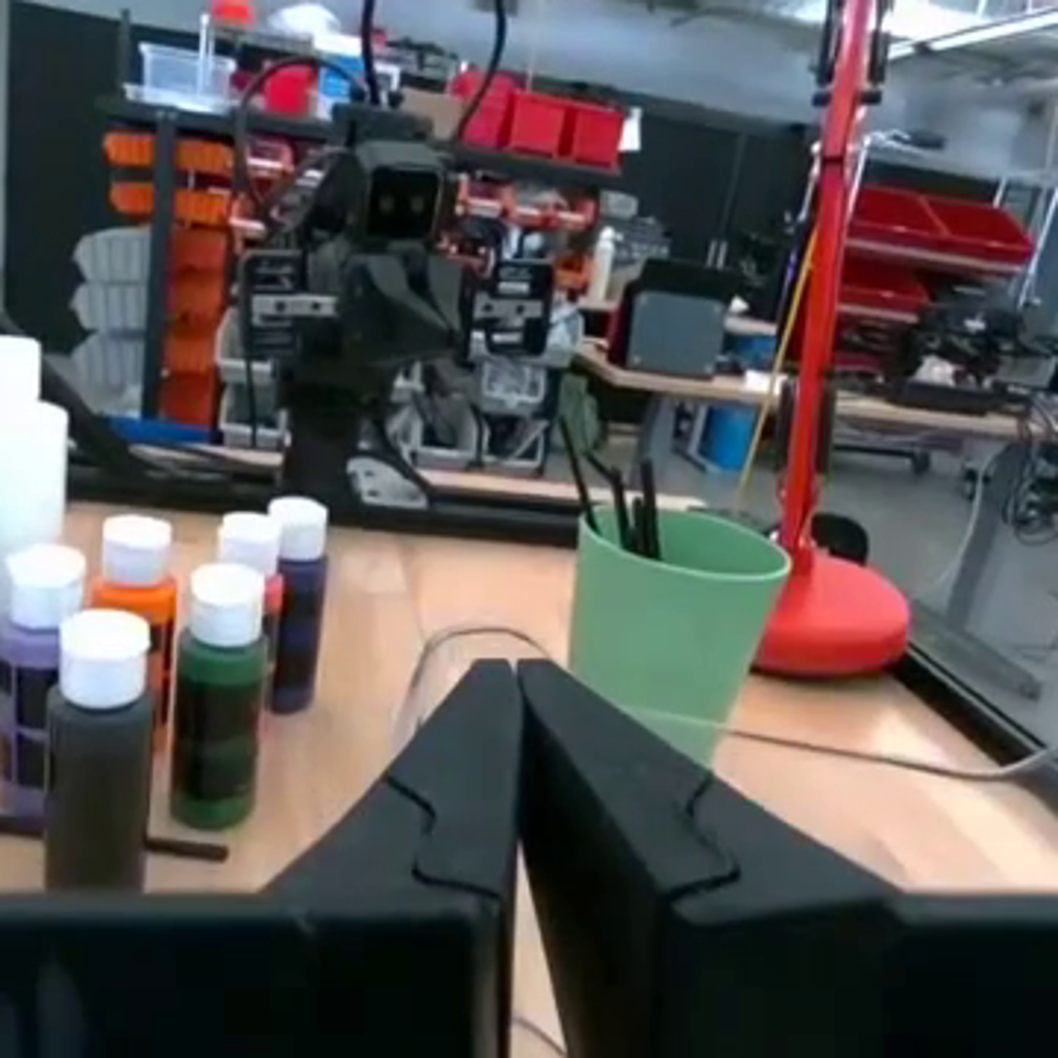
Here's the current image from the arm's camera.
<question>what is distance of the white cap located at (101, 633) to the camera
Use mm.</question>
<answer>around 298 mm</answer>
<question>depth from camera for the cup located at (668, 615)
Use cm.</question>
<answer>around 36.3 cm</answer>
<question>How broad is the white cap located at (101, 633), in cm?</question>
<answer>around 2.5 cm</answer>
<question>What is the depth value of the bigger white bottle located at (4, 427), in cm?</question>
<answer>around 37.3 cm</answer>
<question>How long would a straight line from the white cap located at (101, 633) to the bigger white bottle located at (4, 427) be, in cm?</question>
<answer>around 12.2 cm</answer>
